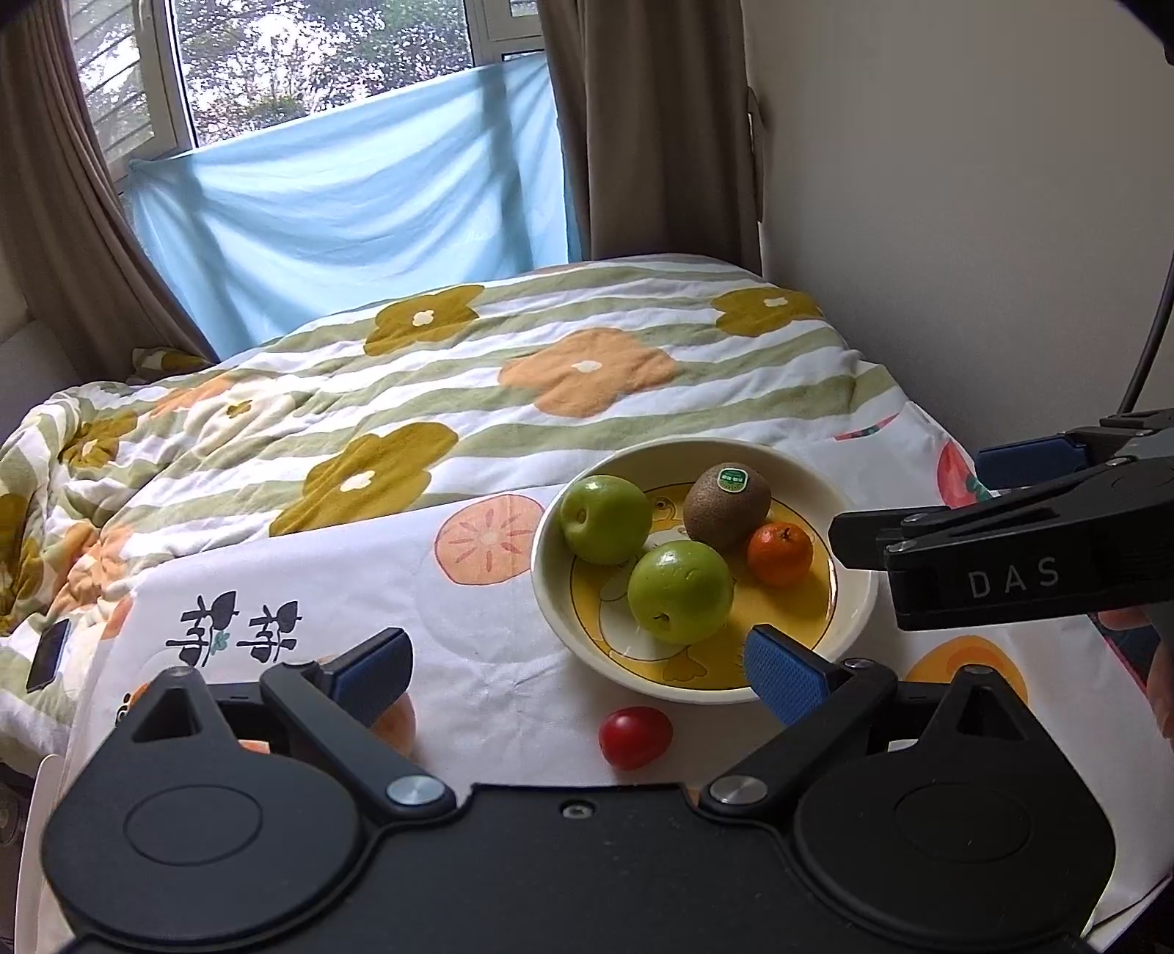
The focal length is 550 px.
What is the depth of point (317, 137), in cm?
111.9
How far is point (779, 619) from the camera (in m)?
0.291
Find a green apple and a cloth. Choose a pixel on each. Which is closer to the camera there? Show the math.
Green apple: pixel (682, 584), depth ≈ 26.0 cm
Cloth: pixel (650, 81), depth ≈ 104.3 cm
Compare the depths: 26.0 < 104.3
Answer: green apple
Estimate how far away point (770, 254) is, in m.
1.305
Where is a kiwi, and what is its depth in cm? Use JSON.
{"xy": [727, 505], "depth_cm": 31.6}
